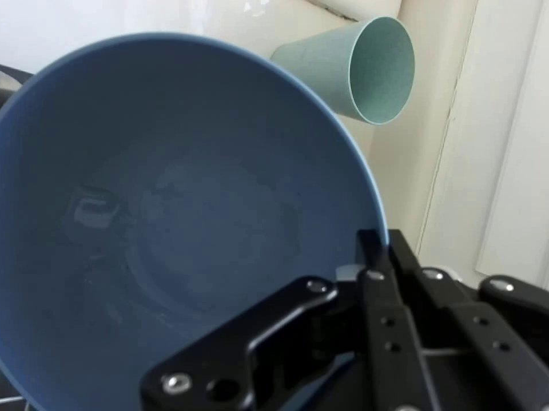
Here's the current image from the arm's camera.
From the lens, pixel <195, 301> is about 21.6 centimeters away.
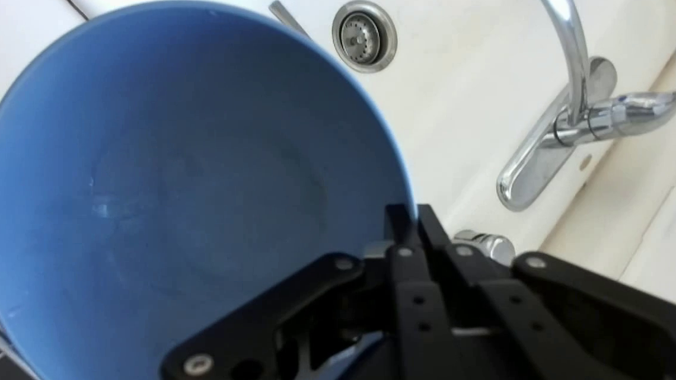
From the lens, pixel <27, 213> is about 16.2 centimeters away.
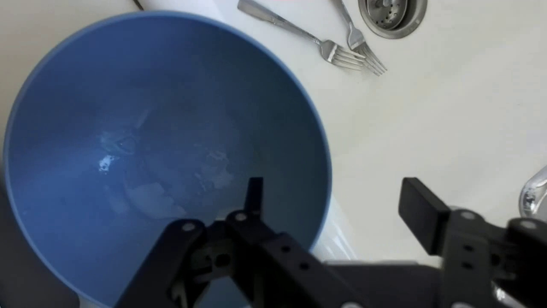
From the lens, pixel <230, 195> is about 23.0 centimeters away.
